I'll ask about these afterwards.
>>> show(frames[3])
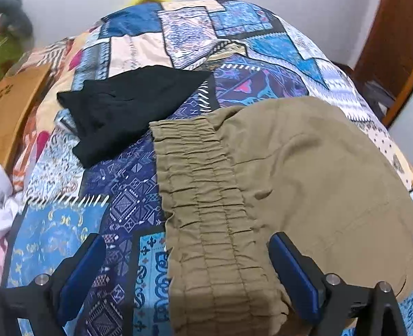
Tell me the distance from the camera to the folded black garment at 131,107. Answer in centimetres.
Around 32.7 centimeters.
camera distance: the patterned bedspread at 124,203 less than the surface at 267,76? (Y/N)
Y.
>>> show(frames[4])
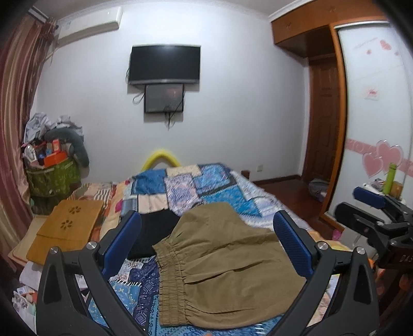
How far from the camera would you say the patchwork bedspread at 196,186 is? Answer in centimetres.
Around 91.6 centimeters.
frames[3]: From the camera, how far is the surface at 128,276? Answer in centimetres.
Around 12.6 centimeters.
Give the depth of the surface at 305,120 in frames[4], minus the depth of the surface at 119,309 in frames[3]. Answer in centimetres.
200.8 centimeters.
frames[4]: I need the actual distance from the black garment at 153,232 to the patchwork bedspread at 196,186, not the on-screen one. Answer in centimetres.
Around 41.5 centimeters.
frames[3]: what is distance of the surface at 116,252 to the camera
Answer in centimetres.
Around 14.3 centimeters.
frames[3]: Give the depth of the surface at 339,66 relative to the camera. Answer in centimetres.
Around 187.2 centimeters.
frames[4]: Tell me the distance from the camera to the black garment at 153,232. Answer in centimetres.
Around 55.8 centimeters.
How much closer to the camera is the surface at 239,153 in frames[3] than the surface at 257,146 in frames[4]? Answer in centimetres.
185.3 centimeters.
